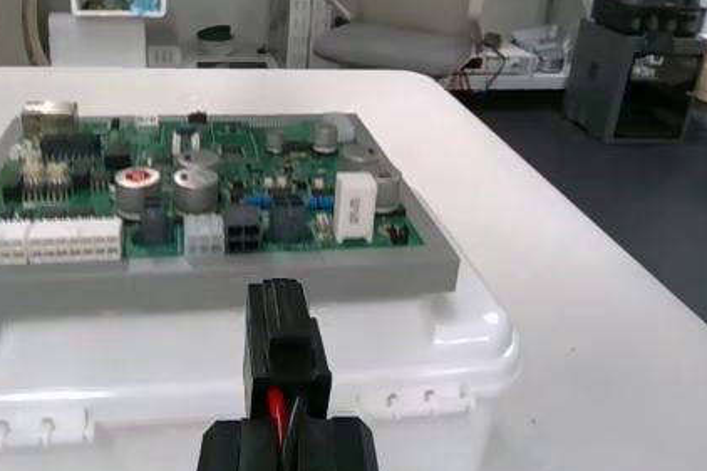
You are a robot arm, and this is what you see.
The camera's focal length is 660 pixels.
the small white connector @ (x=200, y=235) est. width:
0.5 inches
